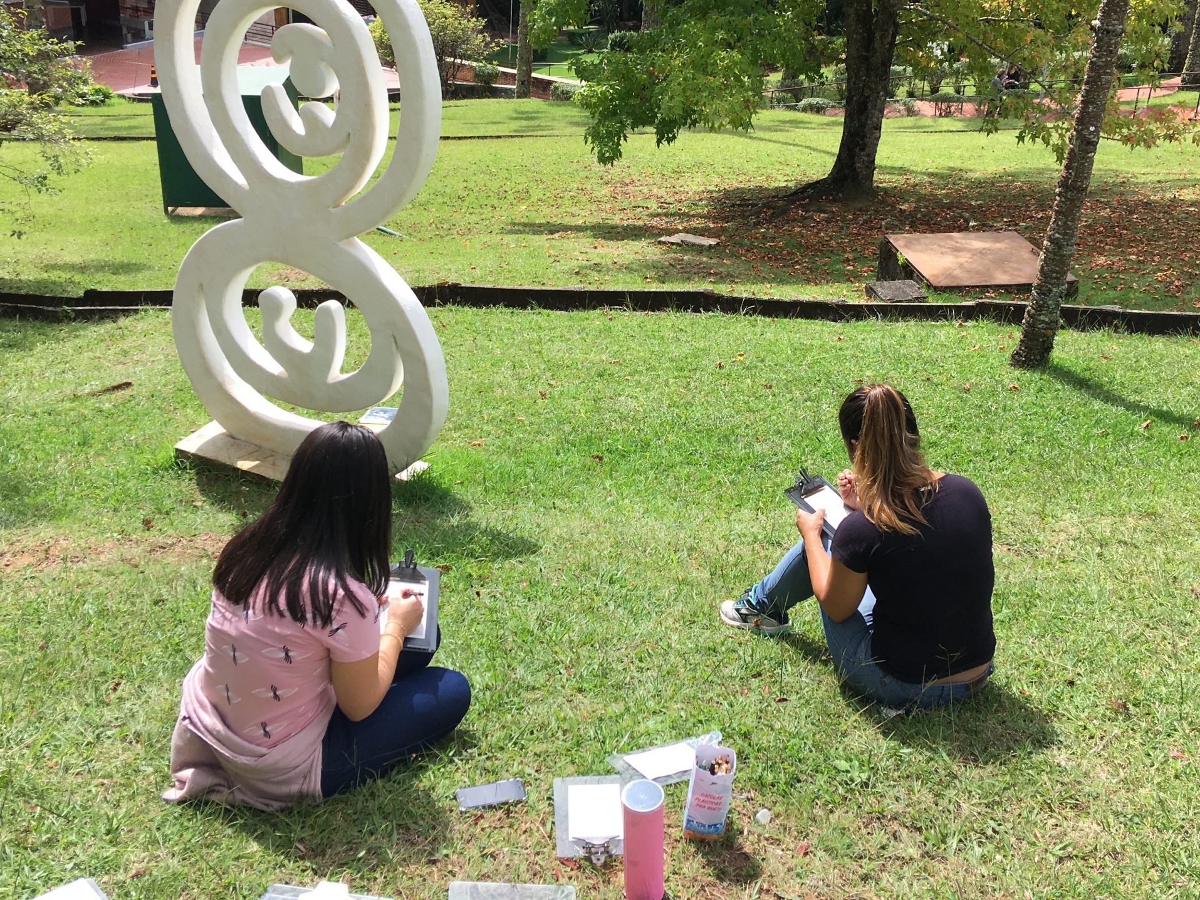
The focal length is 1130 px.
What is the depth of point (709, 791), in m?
3.514
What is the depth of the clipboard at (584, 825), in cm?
351.0
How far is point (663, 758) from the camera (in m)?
3.865
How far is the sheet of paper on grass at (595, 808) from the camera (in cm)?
361.7
